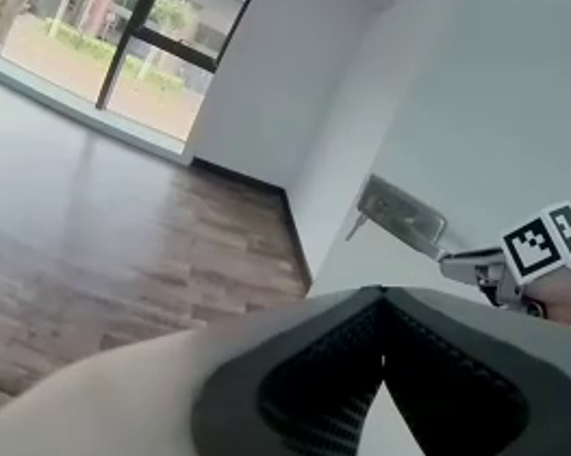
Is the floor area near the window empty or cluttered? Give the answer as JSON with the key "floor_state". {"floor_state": "empty"}
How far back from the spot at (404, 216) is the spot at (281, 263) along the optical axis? How much farther the spot at (281, 263) is than the spot at (404, 216) from the camera: 1.89 m.
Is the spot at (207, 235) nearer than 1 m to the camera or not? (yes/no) no
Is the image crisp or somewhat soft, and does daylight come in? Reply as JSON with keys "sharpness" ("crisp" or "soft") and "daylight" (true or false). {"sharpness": "soft", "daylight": true}
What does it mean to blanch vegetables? Boil briefly, then cool in ice water
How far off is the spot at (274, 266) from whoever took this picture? In camera coordinates, the spot at (274, 266) has a depth of 2.40 m.
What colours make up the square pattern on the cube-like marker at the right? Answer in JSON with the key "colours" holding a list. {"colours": ["black", "white"]}
